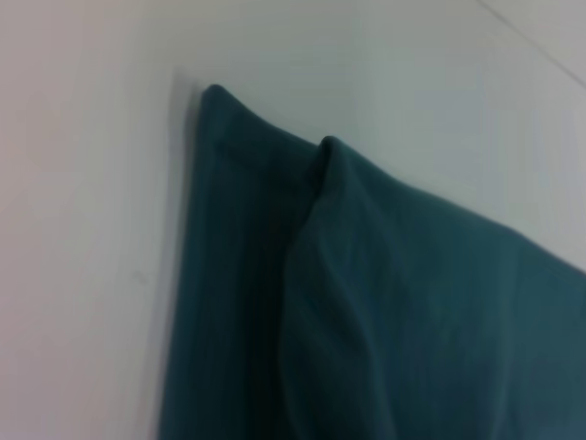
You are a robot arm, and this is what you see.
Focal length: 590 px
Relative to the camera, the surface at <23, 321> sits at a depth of 16.0 cm.
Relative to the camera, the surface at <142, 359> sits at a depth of 18.1 cm.
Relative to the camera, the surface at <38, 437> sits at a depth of 15.7 cm.
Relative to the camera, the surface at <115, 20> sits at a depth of 20.4 cm.
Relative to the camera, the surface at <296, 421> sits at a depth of 20.3 cm.
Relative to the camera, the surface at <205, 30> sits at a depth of 23.0 cm.
